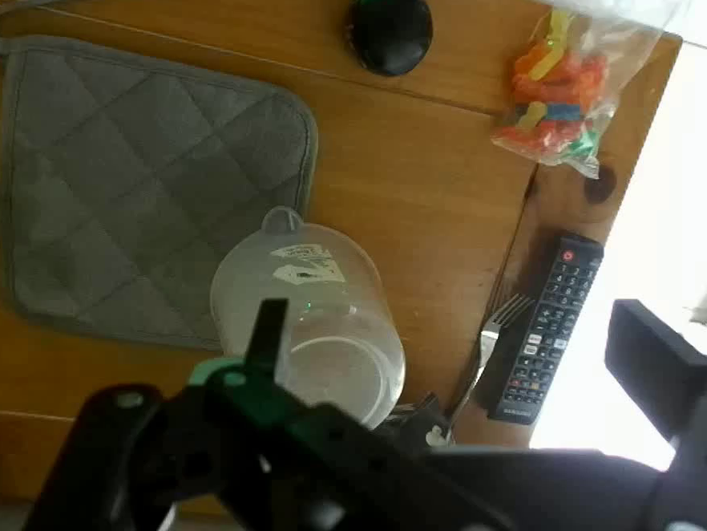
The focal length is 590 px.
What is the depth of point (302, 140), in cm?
42.1
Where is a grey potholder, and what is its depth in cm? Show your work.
Position in the image: (143, 178)
Opposite edges: (91, 333), (135, 55)
Size in pixels = sqrt((135 - 91)^2 + (333 - 55)^2) = 281 px
Real size ≈ 20.8 cm
Distance = focal length * real size / size in pixels = 590 * 20.8 / 281 = 43.7 cm
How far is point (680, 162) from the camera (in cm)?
140.6
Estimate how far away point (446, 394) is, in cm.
51.4
